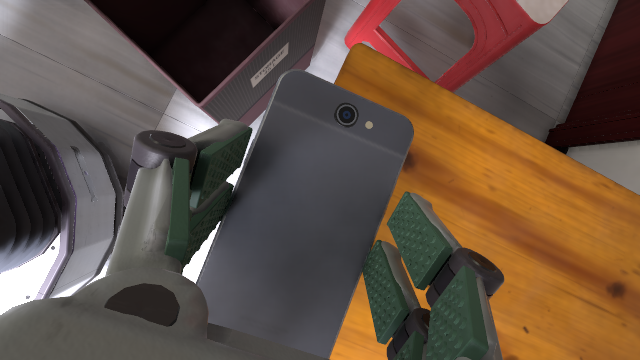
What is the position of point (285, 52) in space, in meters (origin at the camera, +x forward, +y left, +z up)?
(0.622, 0.077, 0.284)

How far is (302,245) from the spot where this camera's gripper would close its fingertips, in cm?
2.2

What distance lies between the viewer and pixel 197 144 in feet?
0.289

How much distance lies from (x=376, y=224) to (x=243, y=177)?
0.072m

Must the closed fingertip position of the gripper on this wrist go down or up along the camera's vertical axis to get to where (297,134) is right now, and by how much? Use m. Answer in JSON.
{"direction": "up", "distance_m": 0.040}

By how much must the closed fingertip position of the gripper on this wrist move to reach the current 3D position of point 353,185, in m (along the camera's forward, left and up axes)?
(0.017, -0.022, 0.014)

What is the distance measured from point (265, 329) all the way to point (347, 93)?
0.415 ft

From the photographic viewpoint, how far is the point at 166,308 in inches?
1.38

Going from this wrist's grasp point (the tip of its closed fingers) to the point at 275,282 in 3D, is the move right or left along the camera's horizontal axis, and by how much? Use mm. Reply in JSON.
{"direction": "left", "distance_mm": 18}

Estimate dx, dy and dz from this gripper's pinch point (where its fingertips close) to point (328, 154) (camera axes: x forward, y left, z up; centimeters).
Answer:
(1.5, -0.9, 3.0)

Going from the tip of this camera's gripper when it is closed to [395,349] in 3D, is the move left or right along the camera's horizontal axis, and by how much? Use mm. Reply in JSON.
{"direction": "right", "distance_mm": 33}

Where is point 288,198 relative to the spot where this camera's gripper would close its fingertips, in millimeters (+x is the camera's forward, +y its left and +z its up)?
(12, 12, 7)

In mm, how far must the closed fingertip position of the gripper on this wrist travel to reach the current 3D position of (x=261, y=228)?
28

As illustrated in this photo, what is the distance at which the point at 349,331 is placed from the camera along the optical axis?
0.236 m

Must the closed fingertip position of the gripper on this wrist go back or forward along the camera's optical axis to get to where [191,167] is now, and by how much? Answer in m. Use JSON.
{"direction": "back", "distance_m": 0.047}

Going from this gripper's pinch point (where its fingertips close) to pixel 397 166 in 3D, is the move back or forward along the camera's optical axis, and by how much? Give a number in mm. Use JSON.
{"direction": "forward", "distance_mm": 20}

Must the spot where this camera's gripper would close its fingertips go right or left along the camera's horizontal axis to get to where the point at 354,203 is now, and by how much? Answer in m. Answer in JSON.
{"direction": "right", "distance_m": 0.022}

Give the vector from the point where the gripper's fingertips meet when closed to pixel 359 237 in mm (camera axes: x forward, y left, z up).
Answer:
(18, -25, -13)

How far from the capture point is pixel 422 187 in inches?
9.58

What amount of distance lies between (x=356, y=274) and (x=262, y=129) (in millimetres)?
89
